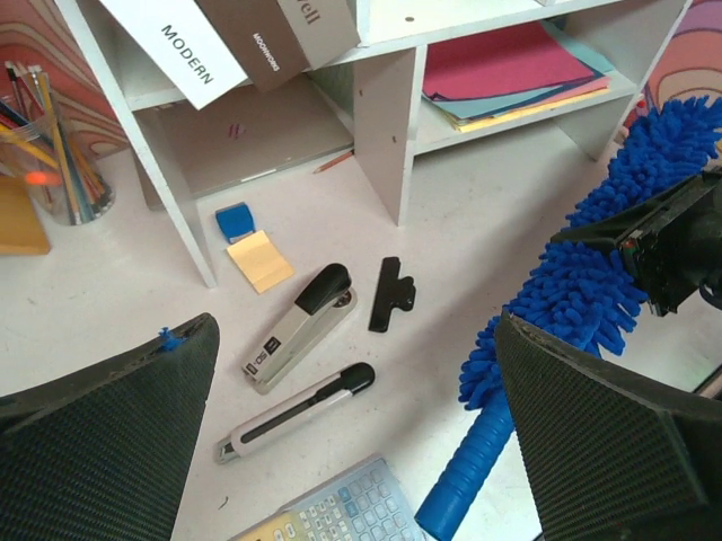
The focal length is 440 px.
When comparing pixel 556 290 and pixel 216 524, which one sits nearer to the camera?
pixel 556 290

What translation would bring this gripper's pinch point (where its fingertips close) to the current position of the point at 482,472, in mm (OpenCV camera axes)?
(76, 106, 119)

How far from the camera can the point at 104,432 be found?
0.082m

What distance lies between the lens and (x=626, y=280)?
33.1 centimetres

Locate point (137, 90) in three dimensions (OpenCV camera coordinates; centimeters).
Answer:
(-16.5, -13.2, 32.4)

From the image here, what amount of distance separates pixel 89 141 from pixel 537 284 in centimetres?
65.2

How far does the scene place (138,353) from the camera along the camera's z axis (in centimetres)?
10.7

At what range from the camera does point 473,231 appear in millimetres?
568

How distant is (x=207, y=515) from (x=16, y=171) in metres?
0.441

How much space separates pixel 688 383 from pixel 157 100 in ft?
1.833

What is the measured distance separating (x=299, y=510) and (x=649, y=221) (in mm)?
362

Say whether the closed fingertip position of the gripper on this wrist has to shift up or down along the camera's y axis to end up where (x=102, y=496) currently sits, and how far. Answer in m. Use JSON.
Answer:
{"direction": "down", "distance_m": 0.024}

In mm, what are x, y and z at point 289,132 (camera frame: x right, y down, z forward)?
(-108, -207, 665)

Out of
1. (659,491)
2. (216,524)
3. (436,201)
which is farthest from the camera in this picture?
(436,201)

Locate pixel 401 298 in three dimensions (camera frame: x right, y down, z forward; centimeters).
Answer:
(4.5, 3.2, 49.8)

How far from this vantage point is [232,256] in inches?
20.98

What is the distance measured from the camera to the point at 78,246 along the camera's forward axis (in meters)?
0.557

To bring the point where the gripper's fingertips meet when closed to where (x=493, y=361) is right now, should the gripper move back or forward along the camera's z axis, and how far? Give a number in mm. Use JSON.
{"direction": "forward", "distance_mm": 171}

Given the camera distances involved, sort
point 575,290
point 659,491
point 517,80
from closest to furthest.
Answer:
point 659,491 < point 575,290 < point 517,80

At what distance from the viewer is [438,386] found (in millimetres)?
450

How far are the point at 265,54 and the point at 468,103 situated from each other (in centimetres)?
28.1

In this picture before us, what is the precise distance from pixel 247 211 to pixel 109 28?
0.837 feet

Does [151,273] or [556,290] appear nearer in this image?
[556,290]

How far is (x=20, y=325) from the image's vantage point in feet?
1.616

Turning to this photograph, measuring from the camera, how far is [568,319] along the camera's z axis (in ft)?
1.066

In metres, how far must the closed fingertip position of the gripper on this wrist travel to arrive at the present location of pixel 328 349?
0.333

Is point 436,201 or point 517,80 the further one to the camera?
point 436,201
